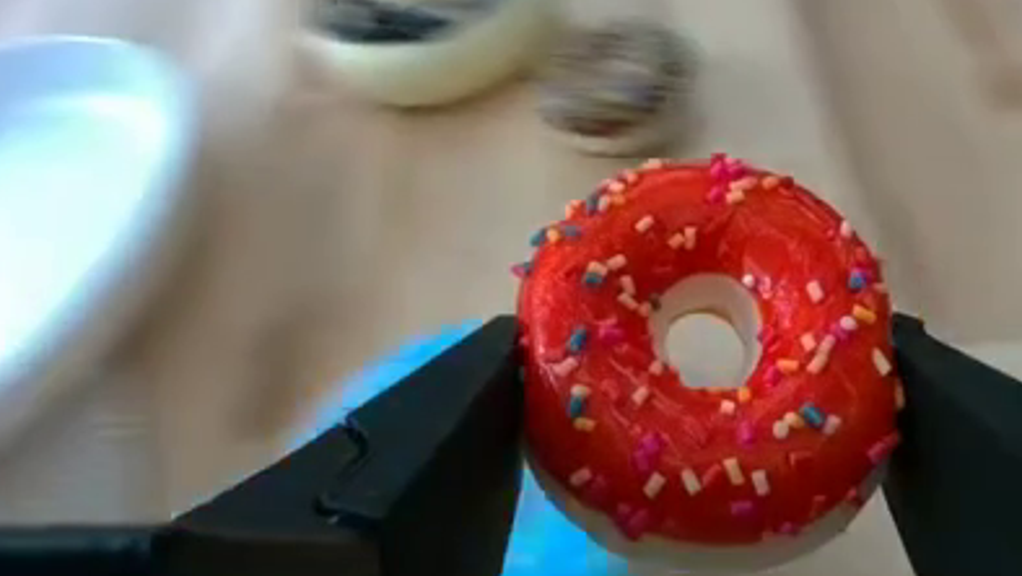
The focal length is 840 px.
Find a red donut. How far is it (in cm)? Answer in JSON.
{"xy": [712, 478], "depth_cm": 8.2}
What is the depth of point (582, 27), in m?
0.306
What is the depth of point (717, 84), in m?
0.277
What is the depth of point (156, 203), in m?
0.233
